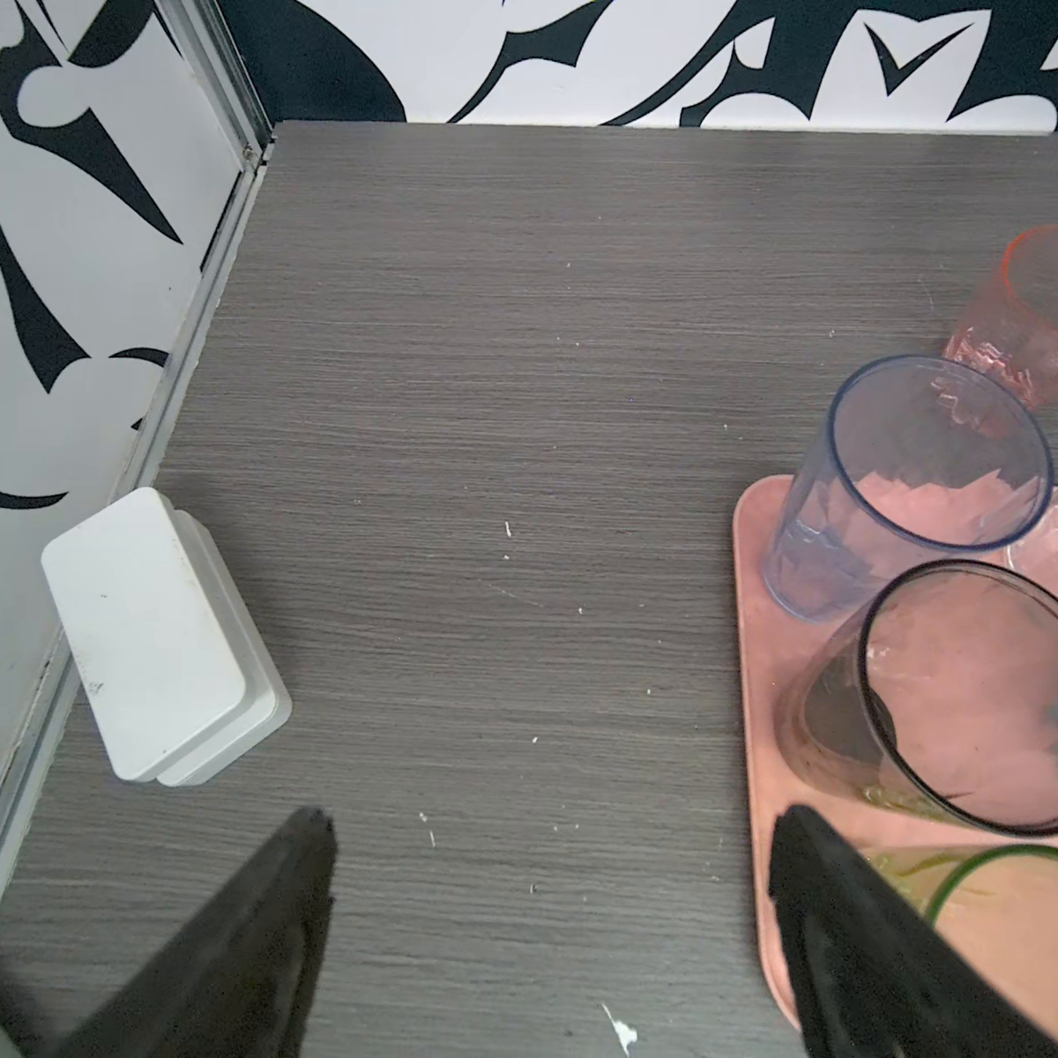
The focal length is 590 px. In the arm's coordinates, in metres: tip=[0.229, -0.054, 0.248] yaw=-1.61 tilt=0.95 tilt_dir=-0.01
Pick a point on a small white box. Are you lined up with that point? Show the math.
Small white box: at (187, 696)
Going straight down, the gripper lands at: (555, 843)
Error right in the image ≈ -0.179 m
Error up in the image ≈ 0.060 m
Image right, in the arm's axes = (cos(yaw), sin(yaw)) = (cos(-1.61), sin(-1.61)) = (-0.039, -0.999)
Image up, in the arm's axes = (-sin(yaw), cos(yaw)) = (0.999, -0.039)
Move = error right × image right + error up × image up = -0.179 × (-0.039, -0.999) + 0.060 × (0.999, -0.039) = (0.067, 0.176) m
New position = tip + move = (0.229, -0.054) + (0.067, 0.176) = (0.296, 0.122) m
Distance to move = √(0.067² + 0.176²) = 0.188 m
Lined up (within 0.02 m)? 0.188 ≥ 0.02, so no
